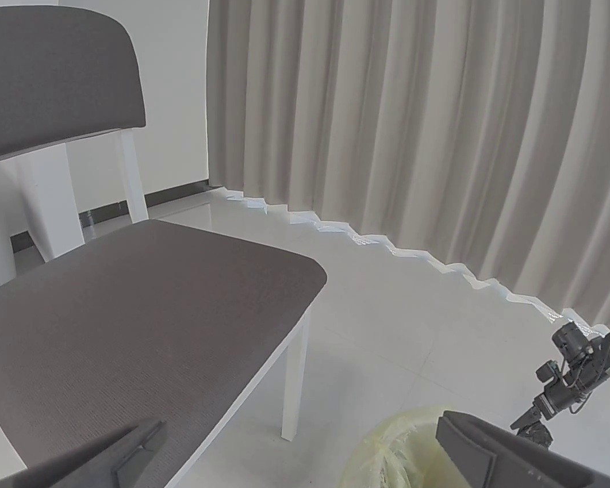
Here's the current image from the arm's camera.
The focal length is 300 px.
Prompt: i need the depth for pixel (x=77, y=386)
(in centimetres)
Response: 18.8 centimetres

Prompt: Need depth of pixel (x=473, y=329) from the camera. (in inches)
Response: 39.0 inches

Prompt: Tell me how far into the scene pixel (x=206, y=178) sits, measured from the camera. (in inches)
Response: 84.0 inches

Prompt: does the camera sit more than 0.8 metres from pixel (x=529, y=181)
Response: Yes

